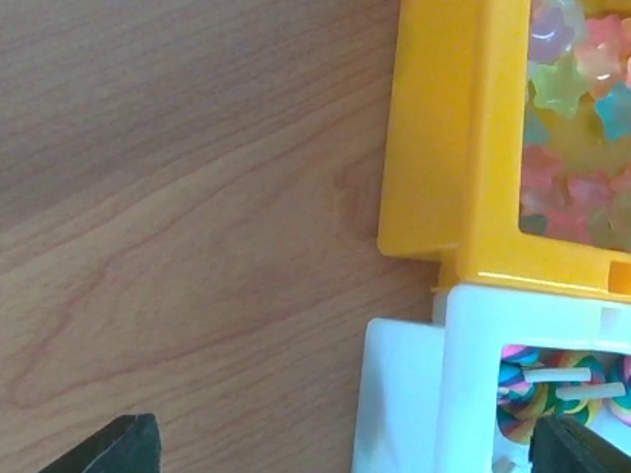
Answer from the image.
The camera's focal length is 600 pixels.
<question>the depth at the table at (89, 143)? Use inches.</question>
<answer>6.7 in</answer>
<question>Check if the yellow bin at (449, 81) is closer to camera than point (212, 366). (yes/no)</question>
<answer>yes</answer>
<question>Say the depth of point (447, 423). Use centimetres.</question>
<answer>10.8 cm</answer>
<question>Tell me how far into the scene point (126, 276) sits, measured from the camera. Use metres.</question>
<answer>0.170 m</answer>
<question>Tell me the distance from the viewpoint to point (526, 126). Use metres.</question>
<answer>0.193 m</answer>
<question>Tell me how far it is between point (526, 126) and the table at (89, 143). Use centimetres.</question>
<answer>13.5 cm</answer>
